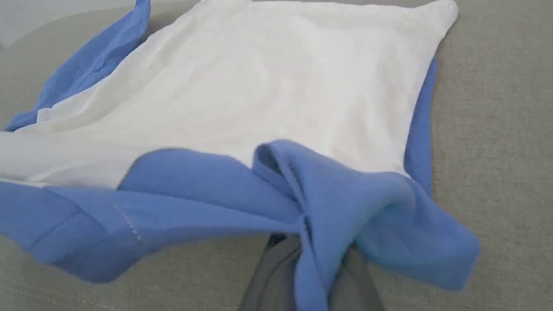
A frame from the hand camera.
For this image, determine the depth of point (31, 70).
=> 49.6 centimetres
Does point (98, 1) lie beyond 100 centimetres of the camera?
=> no
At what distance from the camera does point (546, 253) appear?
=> 16.6 centimetres
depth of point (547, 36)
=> 28.9 centimetres
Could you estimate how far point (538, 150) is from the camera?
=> 20.4 centimetres
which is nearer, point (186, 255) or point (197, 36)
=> point (186, 255)
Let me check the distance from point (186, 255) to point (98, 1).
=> 78.6 centimetres
